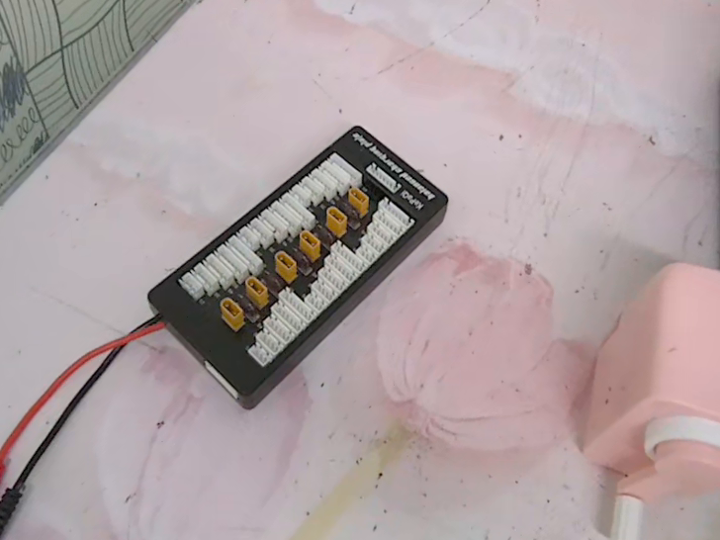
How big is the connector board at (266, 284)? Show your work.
Actual span ≈ 14.1 cm
Edges: (196, 354), (396, 156)
Span in the image = √((396 - 196)² + (354 - 156)²) = 281 px
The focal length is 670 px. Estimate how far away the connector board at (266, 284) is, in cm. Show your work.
Depth = focal length × actual span / span in the image = 670 × 14.1 / 281 = 33.6 cm
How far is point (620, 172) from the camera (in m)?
0.393
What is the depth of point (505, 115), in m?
0.405
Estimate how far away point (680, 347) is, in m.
0.248
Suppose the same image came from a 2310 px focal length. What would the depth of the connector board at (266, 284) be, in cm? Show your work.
Depth = focal length × actual span / span in the image = 2310 × 14.1 / 281 = 115.9 cm
